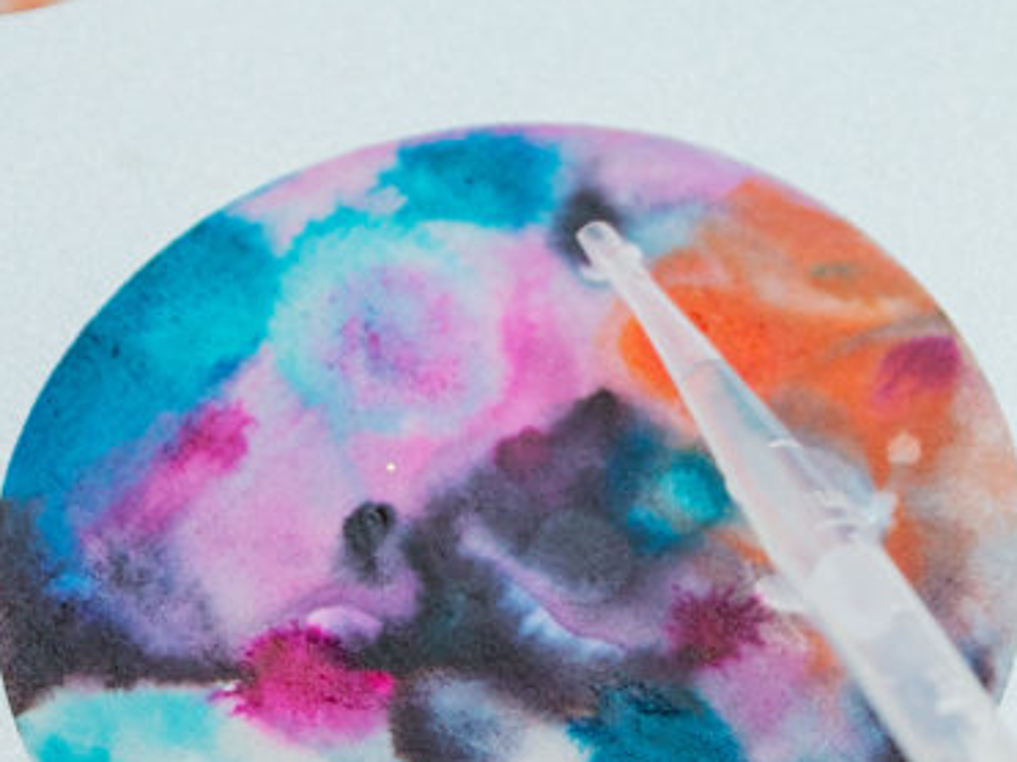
depth of the blue and pink dyed filter paper at 483,576
Measure in millimeters. No need to be exact. Don't use digits.
Four hundred forty-two millimetres
